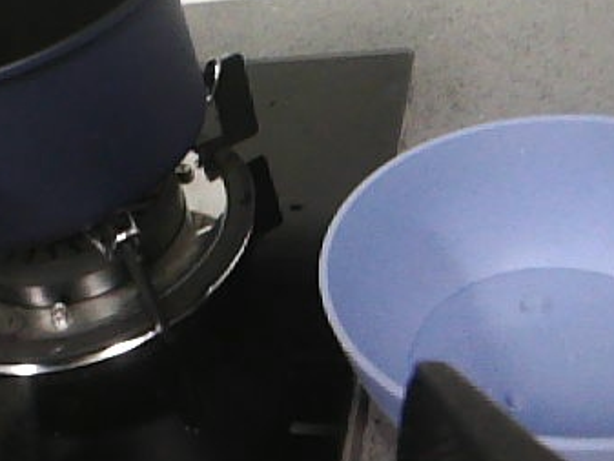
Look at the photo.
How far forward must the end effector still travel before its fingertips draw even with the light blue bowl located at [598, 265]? 21.1 cm.
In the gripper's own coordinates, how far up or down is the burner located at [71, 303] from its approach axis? Down: 11.7 cm.
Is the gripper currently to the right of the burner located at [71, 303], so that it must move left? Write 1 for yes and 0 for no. 1
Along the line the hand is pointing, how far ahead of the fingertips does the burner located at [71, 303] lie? 26.1 cm.
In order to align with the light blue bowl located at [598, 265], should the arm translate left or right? Right.
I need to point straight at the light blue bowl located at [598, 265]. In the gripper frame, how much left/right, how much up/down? Right: 14.7 cm, down: 7.6 cm.
